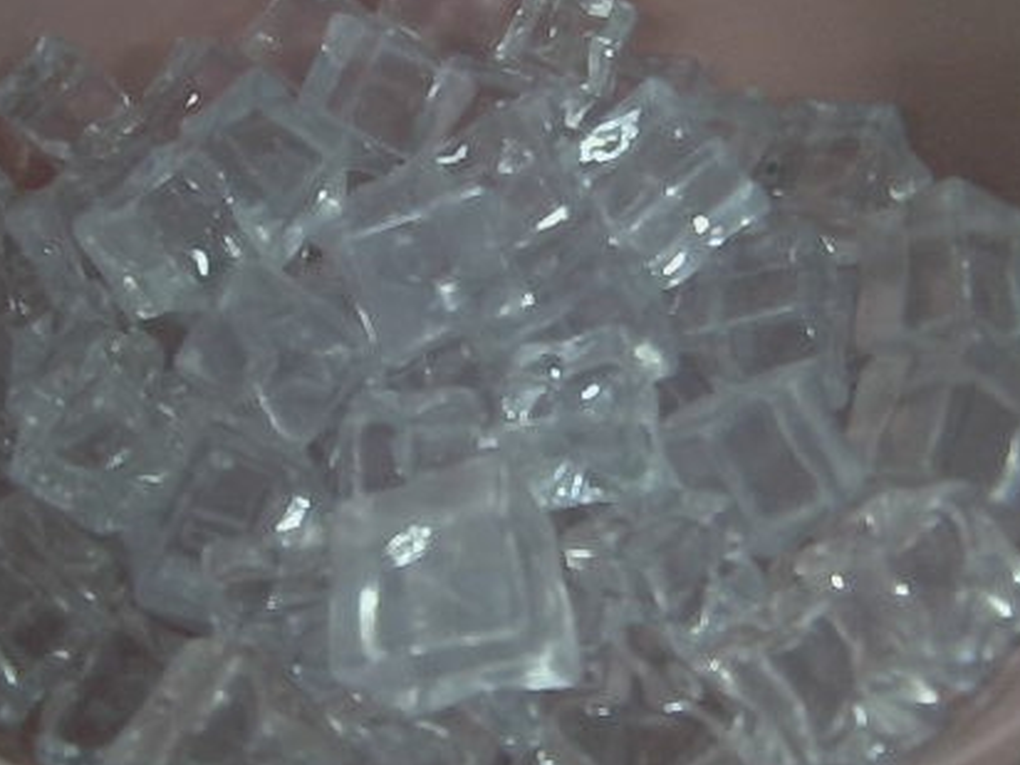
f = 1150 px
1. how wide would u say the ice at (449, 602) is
~2.8 cm
